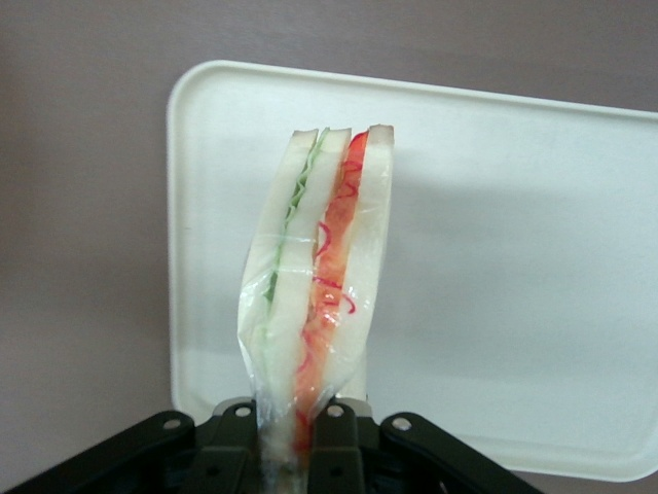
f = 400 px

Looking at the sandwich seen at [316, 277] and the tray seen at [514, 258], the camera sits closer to the sandwich.
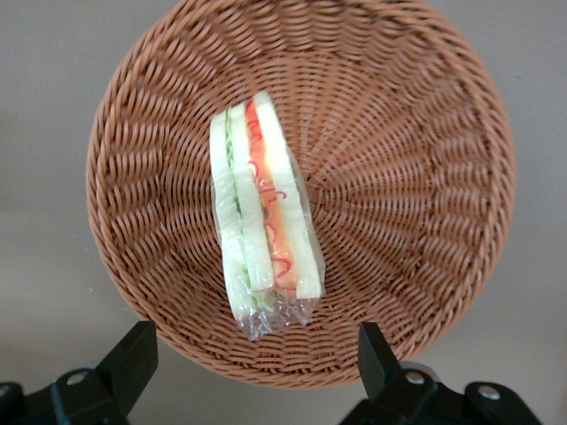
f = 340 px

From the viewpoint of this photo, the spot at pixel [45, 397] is 101mm away.
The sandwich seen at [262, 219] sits 191mm from the camera.
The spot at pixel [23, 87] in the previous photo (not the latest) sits 245mm from the camera.
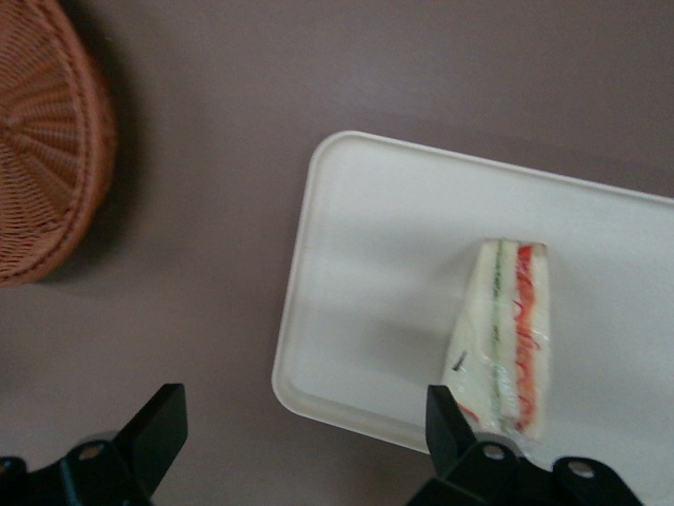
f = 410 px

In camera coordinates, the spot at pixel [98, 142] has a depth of 314mm.
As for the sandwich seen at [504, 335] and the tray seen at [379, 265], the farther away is the tray.
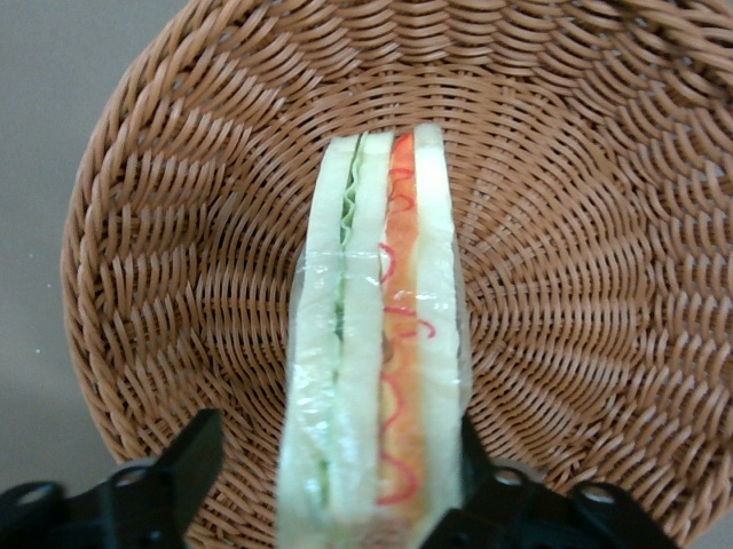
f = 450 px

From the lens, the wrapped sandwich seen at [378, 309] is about 136mm away.
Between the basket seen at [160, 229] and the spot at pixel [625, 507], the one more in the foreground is the spot at pixel [625, 507].
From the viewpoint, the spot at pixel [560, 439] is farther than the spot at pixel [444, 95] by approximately 35mm.
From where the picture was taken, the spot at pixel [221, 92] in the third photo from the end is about 261mm away.
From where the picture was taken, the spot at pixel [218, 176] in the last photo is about 200mm away.
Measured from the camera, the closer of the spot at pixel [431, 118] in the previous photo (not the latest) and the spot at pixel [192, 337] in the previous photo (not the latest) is the spot at pixel [431, 118] in the previous photo (not the latest).
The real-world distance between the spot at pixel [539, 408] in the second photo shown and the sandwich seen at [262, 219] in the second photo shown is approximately 353mm.
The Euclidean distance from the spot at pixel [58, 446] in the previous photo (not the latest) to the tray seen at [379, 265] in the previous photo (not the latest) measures 438mm.
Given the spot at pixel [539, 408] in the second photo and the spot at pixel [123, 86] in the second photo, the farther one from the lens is the spot at pixel [539, 408] in the second photo.
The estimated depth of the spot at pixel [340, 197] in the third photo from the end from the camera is 276mm.
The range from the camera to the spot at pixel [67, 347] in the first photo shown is 303mm.
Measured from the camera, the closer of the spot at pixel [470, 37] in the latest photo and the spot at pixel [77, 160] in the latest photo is the spot at pixel [470, 37] in the latest photo.
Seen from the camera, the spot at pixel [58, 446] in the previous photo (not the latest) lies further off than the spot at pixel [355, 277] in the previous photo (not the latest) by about 119mm.
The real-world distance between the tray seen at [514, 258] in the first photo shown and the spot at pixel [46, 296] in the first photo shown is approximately 333mm.
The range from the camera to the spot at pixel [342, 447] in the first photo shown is 95mm.
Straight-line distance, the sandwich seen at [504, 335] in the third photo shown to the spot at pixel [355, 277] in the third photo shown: 130mm.
